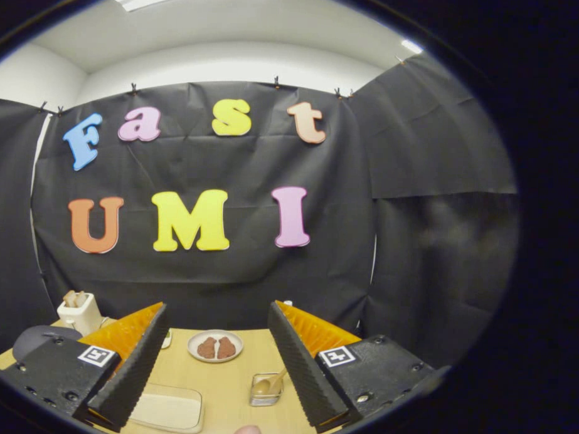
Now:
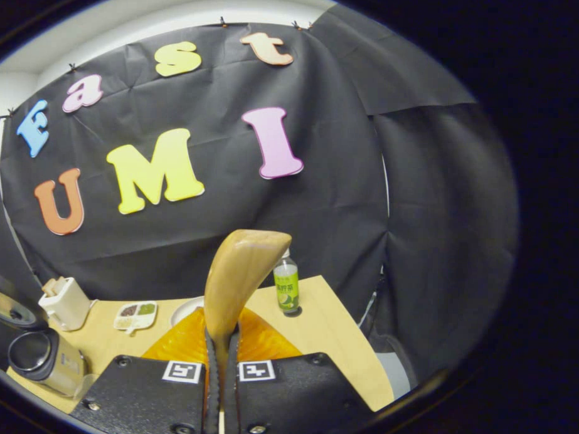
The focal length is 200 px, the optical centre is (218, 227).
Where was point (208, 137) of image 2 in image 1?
[241, 203]
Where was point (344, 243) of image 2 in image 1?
[329, 301]
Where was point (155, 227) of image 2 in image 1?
[181, 267]
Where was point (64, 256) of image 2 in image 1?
[83, 271]
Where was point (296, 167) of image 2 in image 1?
[304, 241]
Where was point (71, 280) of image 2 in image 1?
[91, 295]
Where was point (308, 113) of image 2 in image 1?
[325, 194]
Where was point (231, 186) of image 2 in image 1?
[251, 248]
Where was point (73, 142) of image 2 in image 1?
[122, 172]
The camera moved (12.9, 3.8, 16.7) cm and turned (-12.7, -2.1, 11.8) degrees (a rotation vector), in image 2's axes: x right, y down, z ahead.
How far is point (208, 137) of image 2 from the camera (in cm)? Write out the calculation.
Match in image 1: (241, 203)
Lens distortion: too large to triangulate
Depth by eye ~ 66.3 cm
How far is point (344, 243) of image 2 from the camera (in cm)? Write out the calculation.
Match in image 1: (329, 301)
Lens distortion: too large to triangulate
Depth by eye ~ 69.2 cm
